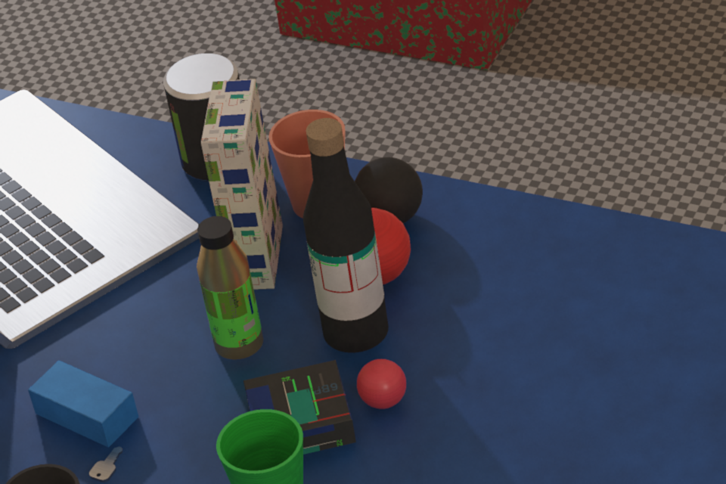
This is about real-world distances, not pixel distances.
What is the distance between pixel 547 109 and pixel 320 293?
144.6cm

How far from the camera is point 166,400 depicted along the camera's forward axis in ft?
5.769

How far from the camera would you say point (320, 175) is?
166.5 cm

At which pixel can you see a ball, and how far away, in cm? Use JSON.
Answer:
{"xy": [381, 383], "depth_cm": 169.2}

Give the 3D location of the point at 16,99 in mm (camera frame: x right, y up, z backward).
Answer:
(-369, 152, -2111)

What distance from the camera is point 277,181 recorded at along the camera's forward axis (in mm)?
1975

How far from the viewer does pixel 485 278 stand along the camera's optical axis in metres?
1.832

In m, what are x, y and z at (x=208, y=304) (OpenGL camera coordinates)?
(-0.137, -0.055, -1.754)

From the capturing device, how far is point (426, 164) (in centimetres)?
306.1

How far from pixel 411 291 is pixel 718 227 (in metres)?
1.148

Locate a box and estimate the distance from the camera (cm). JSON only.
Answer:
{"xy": [307, 403], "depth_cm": 169.4}

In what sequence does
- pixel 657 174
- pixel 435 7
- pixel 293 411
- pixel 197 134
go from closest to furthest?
pixel 293 411
pixel 197 134
pixel 657 174
pixel 435 7

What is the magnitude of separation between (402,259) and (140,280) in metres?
0.259

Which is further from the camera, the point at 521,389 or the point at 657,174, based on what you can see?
the point at 657,174

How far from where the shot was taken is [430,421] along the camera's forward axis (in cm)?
170.2

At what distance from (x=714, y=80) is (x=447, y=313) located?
1455 millimetres

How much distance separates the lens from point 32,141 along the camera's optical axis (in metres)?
2.051

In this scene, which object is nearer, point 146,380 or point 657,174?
point 146,380

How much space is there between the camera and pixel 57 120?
2.074m
